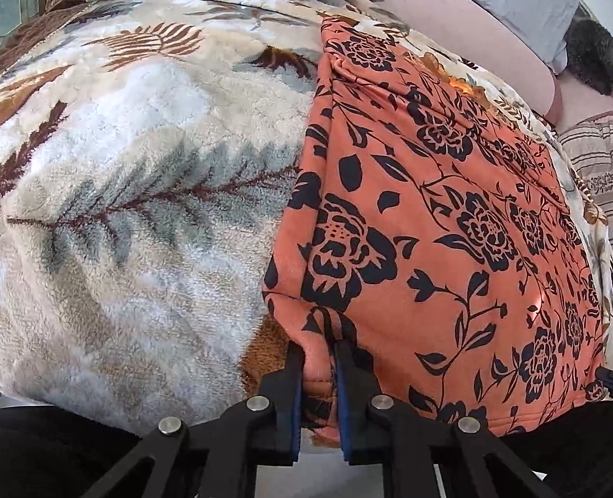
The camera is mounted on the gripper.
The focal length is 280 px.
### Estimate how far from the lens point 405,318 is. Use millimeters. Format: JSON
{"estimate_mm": 147}

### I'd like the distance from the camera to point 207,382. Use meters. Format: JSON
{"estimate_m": 0.114}

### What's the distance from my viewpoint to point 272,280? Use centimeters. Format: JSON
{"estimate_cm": 13.0}

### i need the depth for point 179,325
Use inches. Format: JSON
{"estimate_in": 4.5}

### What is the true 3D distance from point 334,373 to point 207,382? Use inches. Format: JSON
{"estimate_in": 2.3}

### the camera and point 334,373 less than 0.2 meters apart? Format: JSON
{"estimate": true}

